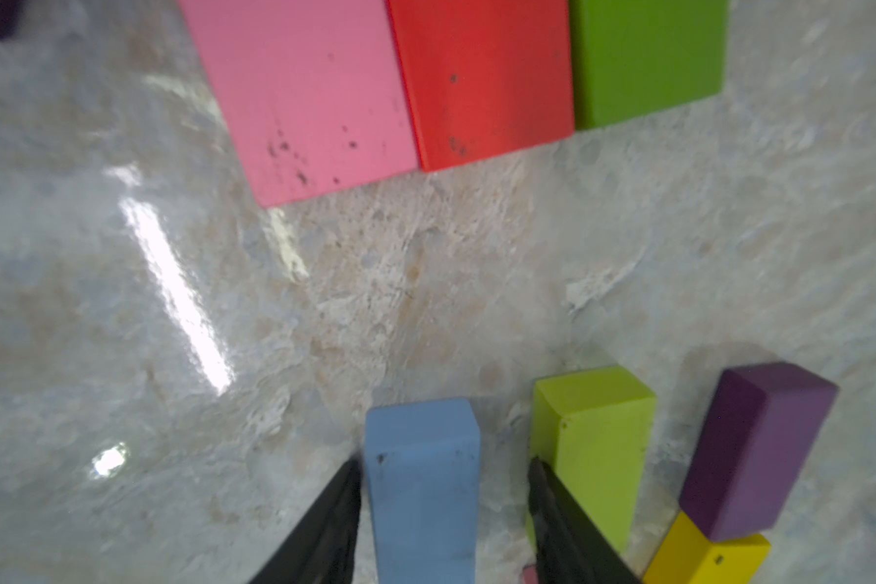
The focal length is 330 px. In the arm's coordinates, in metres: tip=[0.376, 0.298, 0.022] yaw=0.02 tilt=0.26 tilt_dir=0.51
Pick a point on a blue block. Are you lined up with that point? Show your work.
Blue block: at (421, 478)
Where the gripper would land: (451, 477)
Offset right in the image ≈ -0.010 m
Offset up in the image ≈ 0.013 m
Image right, in the arm's axes = (cos(yaw), sin(yaw)) = (cos(0.02), sin(0.02)) = (1.000, 0.020)
Image up, in the arm's axes = (-sin(yaw), cos(yaw)) = (-0.020, 1.000)
Move = offset right * image right + offset up * image up = -0.010 * (1.000, 0.020) + 0.013 * (-0.020, 1.000) = (-0.010, 0.013) m
New position = tip + move = (0.376, 0.298) + (-0.010, 0.013) = (0.366, 0.311) m
Distance to move = sqrt((-0.010)^2 + 0.013^2) = 0.016 m
Lined up (within 0.02 m)? 0.016 < 0.02, so yes
